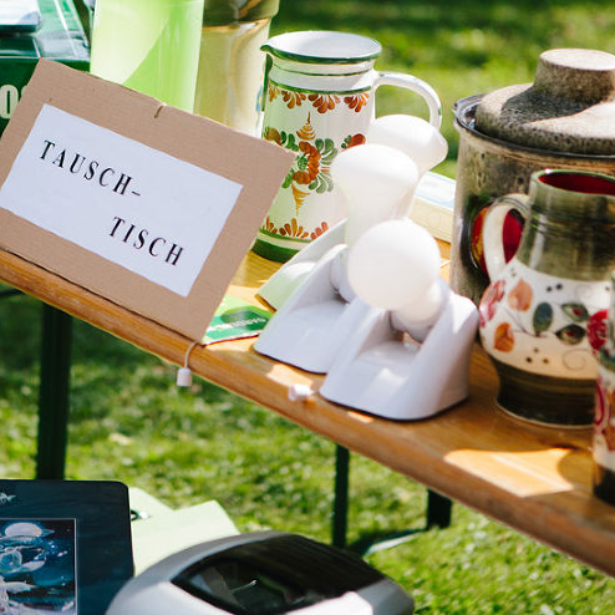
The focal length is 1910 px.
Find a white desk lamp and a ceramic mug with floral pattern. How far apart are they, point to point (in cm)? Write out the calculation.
White desk lamp: at (328, 279), depth ≈ 137.6 cm
Ceramic mug with floral pattern: at (320, 125), depth ≈ 145.7 cm
Offset across the image ≈ 11.3 cm
Depth offset = 145.7 - 137.6 = 8.1 cm
Straight-line distance = sqrt(offset across the image^2 + depth offset^2) = sqrt(11.3^2 + 8.1^2) = 13.9 cm
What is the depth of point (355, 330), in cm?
130.3
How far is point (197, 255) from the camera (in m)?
1.373
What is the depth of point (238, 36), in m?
1.584
